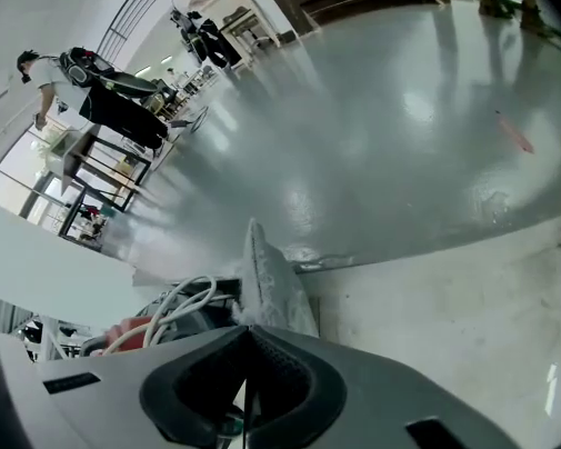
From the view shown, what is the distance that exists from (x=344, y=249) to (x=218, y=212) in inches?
11.14

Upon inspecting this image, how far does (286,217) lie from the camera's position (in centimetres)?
27.2

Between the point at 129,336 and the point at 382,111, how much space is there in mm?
533

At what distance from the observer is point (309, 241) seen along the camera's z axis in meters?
0.233

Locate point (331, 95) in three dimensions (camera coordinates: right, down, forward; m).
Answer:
(0.140, -0.336, 0.393)

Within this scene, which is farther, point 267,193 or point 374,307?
point 267,193

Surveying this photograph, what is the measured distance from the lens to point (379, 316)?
0.160 metres

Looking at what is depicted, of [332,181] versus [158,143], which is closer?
[332,181]

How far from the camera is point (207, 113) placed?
100.4 cm

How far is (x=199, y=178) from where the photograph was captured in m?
0.534

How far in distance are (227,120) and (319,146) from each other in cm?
57.7

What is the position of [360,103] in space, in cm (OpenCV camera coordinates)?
(17.8, -26.2, 32.6)

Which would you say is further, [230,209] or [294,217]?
[230,209]

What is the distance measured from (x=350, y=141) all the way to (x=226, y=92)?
1.221m

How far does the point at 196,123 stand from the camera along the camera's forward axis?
1.056 metres

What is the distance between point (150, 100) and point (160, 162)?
3.633 metres

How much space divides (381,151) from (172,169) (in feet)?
3.136

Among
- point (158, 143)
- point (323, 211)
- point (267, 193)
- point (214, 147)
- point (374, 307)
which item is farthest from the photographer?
point (158, 143)

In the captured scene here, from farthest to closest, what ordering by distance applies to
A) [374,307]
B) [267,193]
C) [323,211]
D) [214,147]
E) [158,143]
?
1. [158,143]
2. [214,147]
3. [267,193]
4. [323,211]
5. [374,307]

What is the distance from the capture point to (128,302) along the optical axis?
0.409 m

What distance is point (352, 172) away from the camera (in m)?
0.253

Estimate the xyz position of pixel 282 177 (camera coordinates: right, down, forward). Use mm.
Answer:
(5, -90, 321)

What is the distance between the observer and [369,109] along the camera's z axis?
30.6 cm
